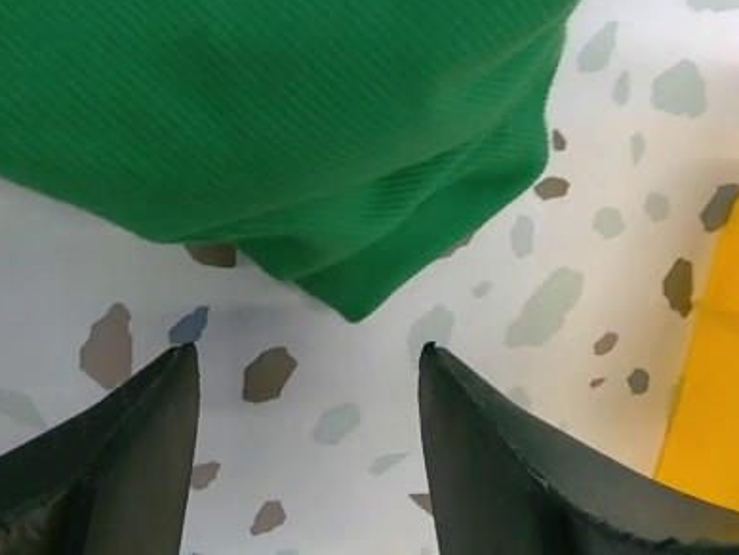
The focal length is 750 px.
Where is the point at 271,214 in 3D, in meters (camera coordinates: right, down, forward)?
(-0.019, -0.012, 0.140)

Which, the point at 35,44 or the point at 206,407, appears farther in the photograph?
the point at 206,407

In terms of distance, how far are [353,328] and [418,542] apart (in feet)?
0.244

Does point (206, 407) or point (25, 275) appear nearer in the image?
point (25, 275)

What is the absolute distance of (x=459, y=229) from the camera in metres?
0.177

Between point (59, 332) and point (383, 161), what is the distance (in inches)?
3.44

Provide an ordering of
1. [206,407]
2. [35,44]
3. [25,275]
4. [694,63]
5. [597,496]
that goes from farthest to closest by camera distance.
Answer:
[694,63] → [206,407] → [25,275] → [35,44] → [597,496]

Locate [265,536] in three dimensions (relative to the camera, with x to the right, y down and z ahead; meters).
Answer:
(-0.028, 0.070, 0.201)

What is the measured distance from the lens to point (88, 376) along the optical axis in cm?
16.8

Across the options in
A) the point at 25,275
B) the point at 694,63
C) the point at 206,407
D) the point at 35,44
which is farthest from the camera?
the point at 694,63

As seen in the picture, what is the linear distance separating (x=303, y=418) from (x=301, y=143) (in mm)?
99

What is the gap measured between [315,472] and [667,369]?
0.116 m

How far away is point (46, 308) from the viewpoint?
0.523ft

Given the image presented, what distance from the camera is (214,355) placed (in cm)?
17.8

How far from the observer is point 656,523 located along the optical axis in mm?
67

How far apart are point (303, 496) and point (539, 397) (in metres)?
0.074

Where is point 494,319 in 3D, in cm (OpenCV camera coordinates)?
(3.3, 1.1, 20.7)

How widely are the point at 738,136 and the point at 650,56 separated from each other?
4.1cm

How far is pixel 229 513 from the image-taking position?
0.194 metres

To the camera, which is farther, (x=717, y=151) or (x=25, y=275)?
(x=717, y=151)

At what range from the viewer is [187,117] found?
10.7 cm

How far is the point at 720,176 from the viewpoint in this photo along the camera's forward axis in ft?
0.728

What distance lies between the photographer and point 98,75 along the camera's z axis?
4.05 inches
